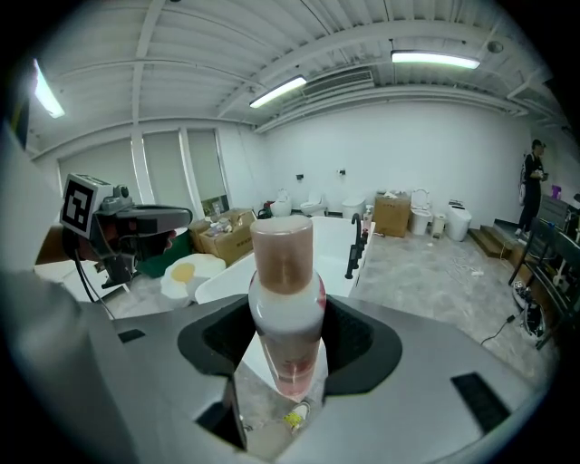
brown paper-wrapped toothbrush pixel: Not in the image
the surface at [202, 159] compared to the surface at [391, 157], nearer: The surface at [391, 157]
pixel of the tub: [335, 240]
